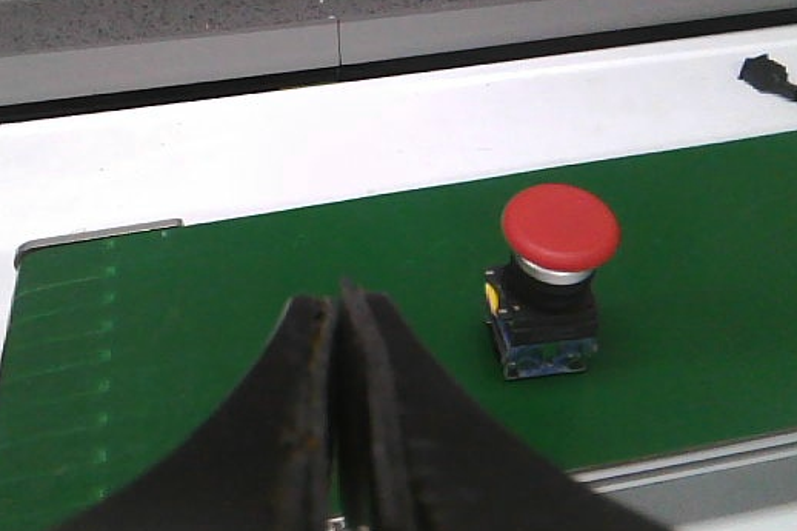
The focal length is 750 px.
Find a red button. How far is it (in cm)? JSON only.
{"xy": [559, 227], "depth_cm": 26.5}
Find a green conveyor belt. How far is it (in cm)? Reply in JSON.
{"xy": [136, 328], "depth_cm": 32.5}
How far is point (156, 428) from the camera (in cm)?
29.0
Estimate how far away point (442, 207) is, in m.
0.368
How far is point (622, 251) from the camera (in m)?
0.343
